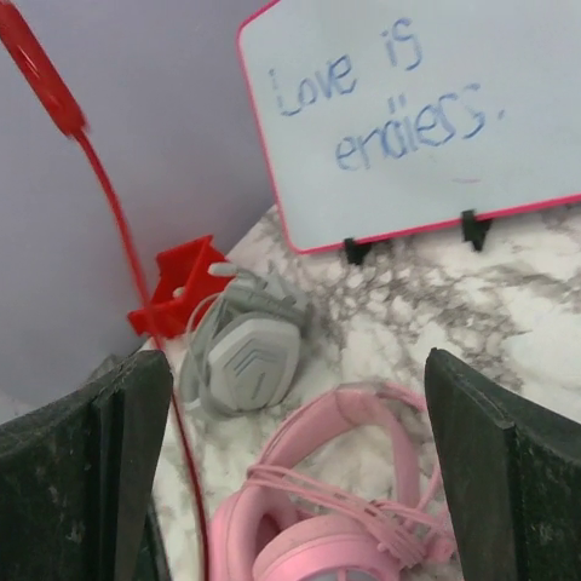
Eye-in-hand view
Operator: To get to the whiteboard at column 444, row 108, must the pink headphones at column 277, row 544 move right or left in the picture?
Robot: Right.
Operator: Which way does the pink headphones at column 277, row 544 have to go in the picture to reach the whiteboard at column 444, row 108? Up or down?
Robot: Up.
